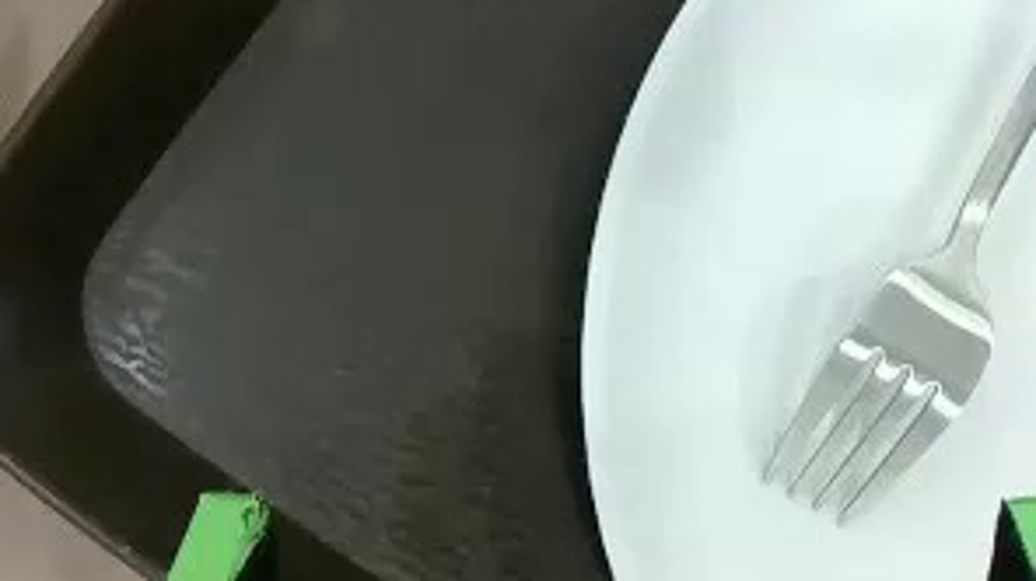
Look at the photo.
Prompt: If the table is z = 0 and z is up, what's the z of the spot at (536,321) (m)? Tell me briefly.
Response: Its height is 0.000 m.

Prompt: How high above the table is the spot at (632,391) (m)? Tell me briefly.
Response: It's 0.022 m up.

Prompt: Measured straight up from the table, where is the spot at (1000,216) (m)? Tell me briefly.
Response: Its height is 0.016 m.

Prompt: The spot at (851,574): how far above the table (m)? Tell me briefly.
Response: It's 0.015 m up.

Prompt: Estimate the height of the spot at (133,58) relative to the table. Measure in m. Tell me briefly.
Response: Its height is 0.019 m.

